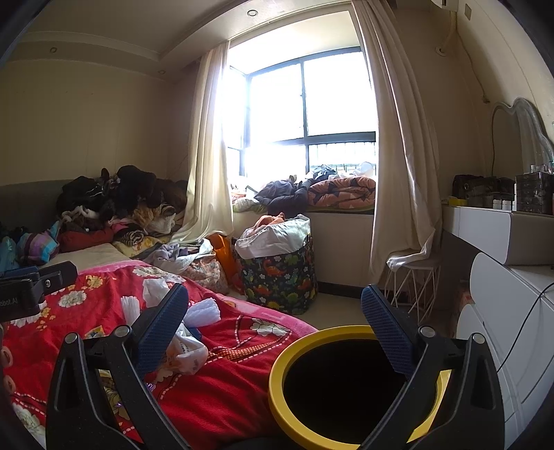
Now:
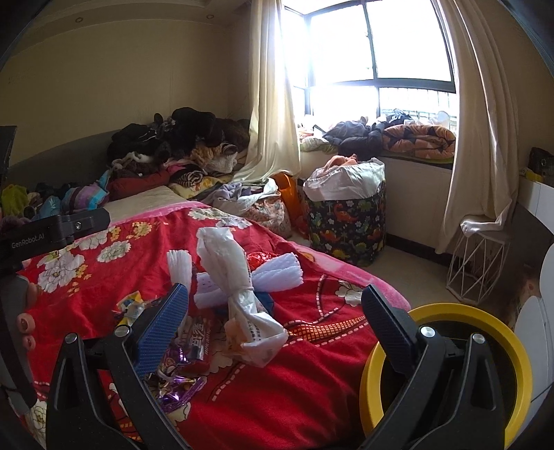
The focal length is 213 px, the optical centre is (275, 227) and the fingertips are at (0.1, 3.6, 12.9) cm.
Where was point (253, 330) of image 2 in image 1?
[184, 347]
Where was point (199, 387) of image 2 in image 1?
[151, 390]
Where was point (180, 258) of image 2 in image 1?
[131, 302]
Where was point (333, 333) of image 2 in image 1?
[247, 354]
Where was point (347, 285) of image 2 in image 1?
[259, 321]
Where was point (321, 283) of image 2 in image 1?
[238, 321]
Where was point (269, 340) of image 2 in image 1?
[194, 353]
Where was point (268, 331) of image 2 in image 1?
[194, 348]
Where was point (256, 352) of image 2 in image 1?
[187, 362]
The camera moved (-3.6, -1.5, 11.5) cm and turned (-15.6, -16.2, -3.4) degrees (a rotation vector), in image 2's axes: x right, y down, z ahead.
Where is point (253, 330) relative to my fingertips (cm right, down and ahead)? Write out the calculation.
Same point in image 1: (184, 347)
Lens distortion: too large to triangulate
Depth ~ 19.6 cm
Right of the camera ~ -2.2 cm
Down from the camera ~ 10.4 cm
From the fingertips = (right, down, depth) - fingertips = (-2.2, 10.4, 19.6) - (0.1, 3.6, 12.9) = (-2.3, 6.8, 6.7) cm
Would closing now pinch that exact spot? no
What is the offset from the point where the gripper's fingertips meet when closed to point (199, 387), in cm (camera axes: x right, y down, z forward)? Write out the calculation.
Same point in image 1: (151, 390)
Lens distortion: too large to triangulate
Depth ~ 16.3 cm
Right of the camera ~ -7.8 cm
Down from the camera ~ 16.5 cm
From the fingertips = (right, down, depth) - fingertips = (-7.8, 16.5, 16.3) - (0.1, 3.6, 12.9) = (-7.9, 12.9, 3.4) cm
Would closing now pinch that exact spot? no
